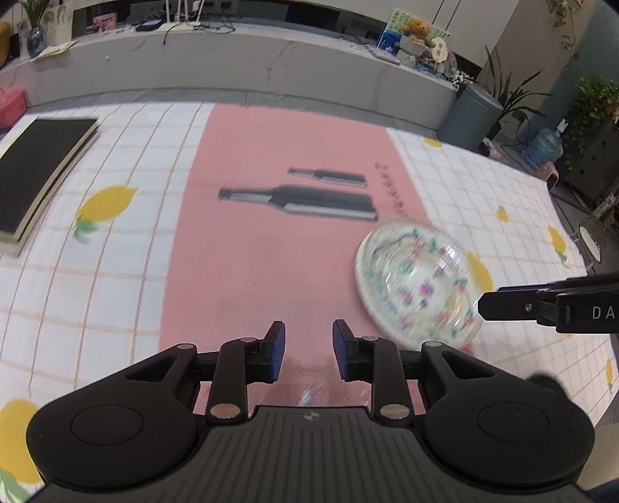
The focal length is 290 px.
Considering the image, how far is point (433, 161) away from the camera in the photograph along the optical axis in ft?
1.49

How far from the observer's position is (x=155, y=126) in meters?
0.33

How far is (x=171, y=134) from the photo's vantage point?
33.0cm

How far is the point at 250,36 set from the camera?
1002mm

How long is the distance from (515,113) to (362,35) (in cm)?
144.0

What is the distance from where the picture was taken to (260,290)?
0.24 m

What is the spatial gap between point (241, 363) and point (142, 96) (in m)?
1.49

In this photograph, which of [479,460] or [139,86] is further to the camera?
[139,86]

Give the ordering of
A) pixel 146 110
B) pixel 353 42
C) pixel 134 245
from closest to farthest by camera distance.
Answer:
pixel 134 245
pixel 146 110
pixel 353 42

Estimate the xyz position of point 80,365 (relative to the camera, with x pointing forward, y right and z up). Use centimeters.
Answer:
(16.3, -18.3, -8.5)

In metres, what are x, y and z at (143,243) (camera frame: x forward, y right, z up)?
(0.238, -0.156, 0.014)

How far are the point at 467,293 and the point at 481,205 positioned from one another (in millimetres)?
224

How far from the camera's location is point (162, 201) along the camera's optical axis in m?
0.27

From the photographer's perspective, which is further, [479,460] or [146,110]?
[146,110]

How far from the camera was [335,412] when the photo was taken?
60 millimetres

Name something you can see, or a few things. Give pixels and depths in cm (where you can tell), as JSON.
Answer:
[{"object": "black book", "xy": [37, 170]}, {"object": "grey ledge", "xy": [233, 66], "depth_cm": 111.4}, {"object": "grey bin", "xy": [469, 116], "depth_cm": 125.3}]

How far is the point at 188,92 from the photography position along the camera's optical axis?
113.6 cm

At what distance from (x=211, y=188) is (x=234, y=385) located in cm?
26.2
